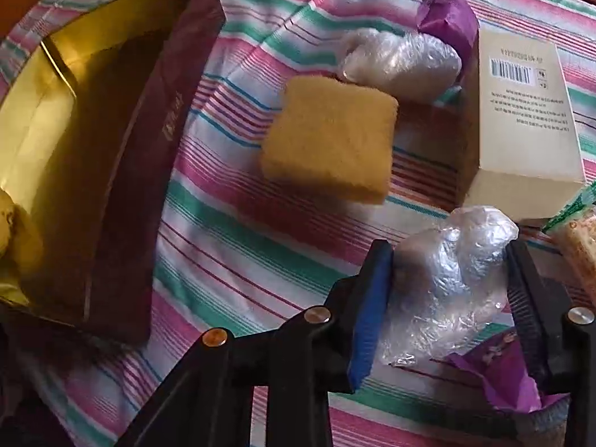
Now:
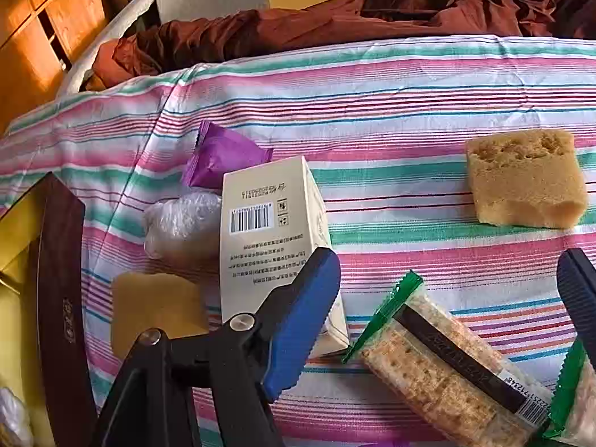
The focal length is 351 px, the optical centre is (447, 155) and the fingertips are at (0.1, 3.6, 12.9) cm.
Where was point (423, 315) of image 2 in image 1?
out of view
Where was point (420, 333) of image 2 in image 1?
out of view
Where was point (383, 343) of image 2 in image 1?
[588, 220]
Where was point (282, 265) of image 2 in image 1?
[545, 118]
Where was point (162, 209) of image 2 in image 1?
[379, 36]
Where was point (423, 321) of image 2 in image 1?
out of view
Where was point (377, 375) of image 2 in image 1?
[571, 249]
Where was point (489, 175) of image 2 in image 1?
out of view
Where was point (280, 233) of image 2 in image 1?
[541, 92]
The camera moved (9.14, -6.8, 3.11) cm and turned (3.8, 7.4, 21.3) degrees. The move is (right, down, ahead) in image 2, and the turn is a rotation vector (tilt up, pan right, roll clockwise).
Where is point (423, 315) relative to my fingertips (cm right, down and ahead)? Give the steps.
In image 1: out of view, so can't triangulate
Depth by eye: about 15.8 cm
Right of the camera: about -1.2 cm
Down from the camera: about 7.8 cm
Offset = (right, down, depth) - fingertips = (-1.2, 7.8, 15.8) - (0.1, 3.6, 12.9) = (-1.3, 4.2, 2.9) cm
Between the fingers? no
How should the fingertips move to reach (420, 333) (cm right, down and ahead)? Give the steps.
In image 1: out of view, so can't triangulate
Depth by eye: about 15.0 cm
Right of the camera: about -1.3 cm
Down from the camera: about 8.4 cm
Offset = (right, down, depth) - fingertips = (-1.3, 8.4, 15.0) - (0.1, 3.6, 12.9) = (-1.4, 4.8, 2.1) cm
Between the fingers? no
